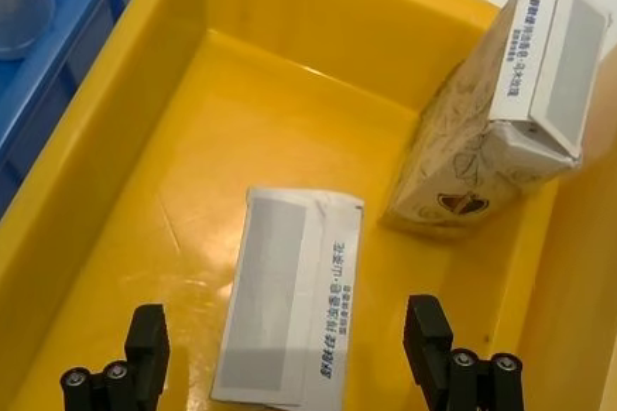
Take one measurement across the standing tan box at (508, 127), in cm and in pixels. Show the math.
Actual size ≈ 10.2 cm
Edge pixels: (438, 233), (592, 2)
Size in pixels = √((592 − 438)² + (233 − 2)²) = 278 px
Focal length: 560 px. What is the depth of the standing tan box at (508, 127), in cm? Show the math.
Distance from the camera = focal length × actual size ÷ size in pixels = 560 × 10.2 ÷ 278 = 20.5 cm
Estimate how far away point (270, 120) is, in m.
0.273
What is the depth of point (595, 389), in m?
0.143
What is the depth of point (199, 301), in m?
0.247
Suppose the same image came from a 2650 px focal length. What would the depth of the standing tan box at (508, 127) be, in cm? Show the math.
Distance from the camera = focal length × actual size ÷ size in pixels = 2650 × 10.2 ÷ 278 = 97.2 cm
